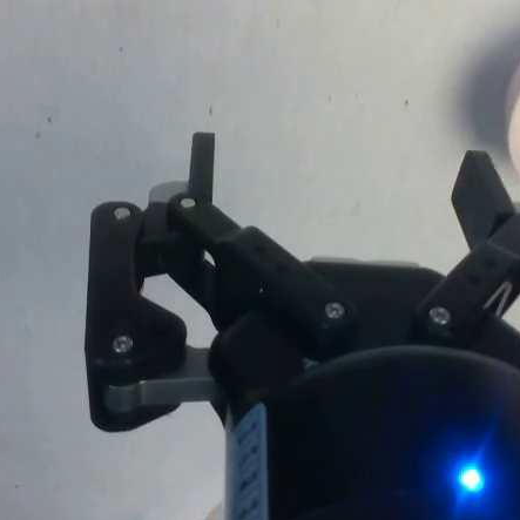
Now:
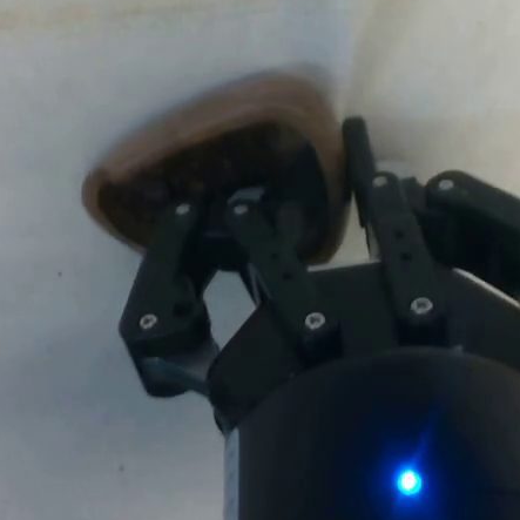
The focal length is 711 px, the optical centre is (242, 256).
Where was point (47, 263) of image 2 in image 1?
out of view
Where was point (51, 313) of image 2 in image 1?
out of view
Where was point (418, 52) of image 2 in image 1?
out of view
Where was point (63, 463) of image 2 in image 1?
[166, 97]
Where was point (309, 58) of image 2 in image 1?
out of view
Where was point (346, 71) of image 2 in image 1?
out of view
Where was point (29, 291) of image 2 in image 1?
out of view
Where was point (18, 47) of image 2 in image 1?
out of view
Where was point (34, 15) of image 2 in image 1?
out of view
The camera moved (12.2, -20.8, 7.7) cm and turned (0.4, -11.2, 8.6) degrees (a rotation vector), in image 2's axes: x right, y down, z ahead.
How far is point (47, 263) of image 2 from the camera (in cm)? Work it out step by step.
Same point in image 1: out of view, so can't triangulate
Depth ≈ 29.6 cm
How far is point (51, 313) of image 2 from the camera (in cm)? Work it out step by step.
Same point in image 1: out of view, so can't triangulate
Depth ≈ 31.5 cm
